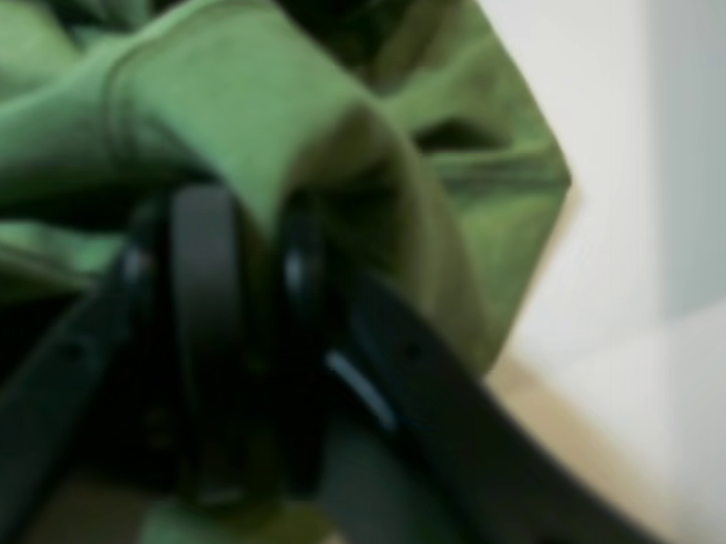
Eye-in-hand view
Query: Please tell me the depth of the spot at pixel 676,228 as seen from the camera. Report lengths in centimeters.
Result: 27.5
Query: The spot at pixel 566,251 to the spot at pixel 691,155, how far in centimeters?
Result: 6.2
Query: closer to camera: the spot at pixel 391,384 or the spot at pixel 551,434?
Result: spot at pixel 391,384
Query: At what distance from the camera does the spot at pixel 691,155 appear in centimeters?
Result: 28.6
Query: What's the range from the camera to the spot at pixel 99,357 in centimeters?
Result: 8.0
